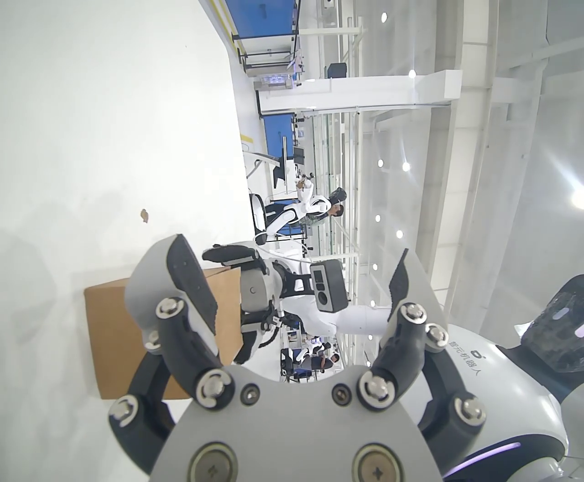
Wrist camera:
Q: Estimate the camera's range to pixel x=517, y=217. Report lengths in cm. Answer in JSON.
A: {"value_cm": 359.5}
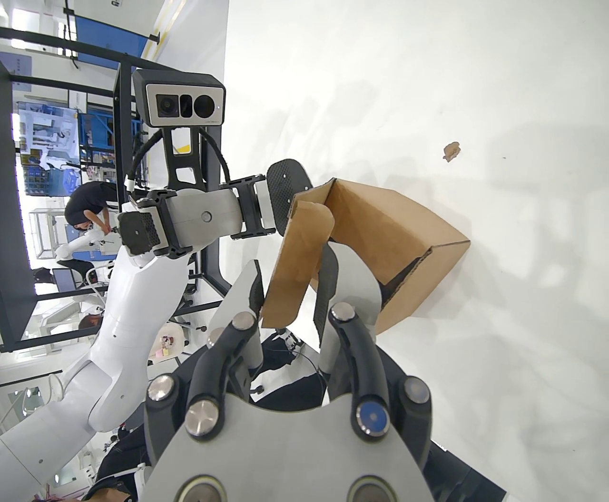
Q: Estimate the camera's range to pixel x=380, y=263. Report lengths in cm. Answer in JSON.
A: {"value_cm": 14.3}
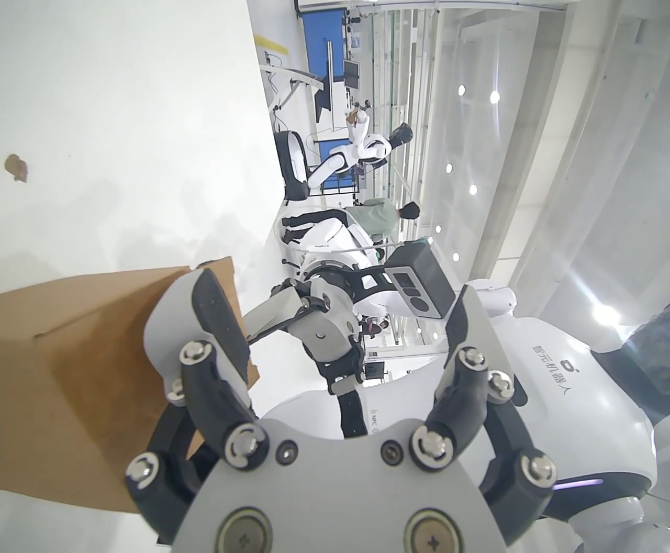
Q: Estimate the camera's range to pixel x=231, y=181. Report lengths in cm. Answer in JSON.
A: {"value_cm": 36.3}
